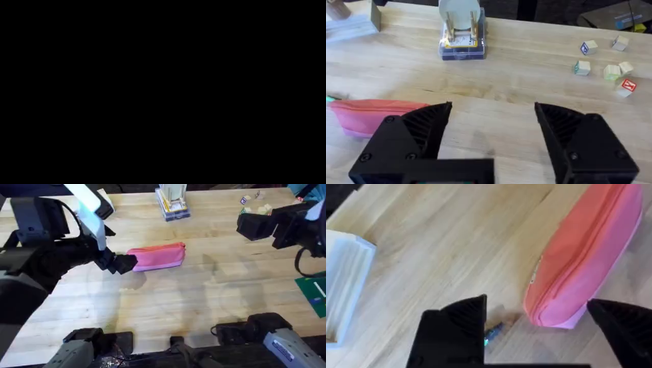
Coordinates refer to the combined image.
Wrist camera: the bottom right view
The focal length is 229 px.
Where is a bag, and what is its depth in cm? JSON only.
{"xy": [588, 250], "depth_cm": 24.7}
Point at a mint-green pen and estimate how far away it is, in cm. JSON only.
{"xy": [493, 333], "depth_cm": 32.7}
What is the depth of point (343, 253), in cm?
37.5
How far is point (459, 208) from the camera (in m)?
0.40
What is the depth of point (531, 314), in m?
0.28
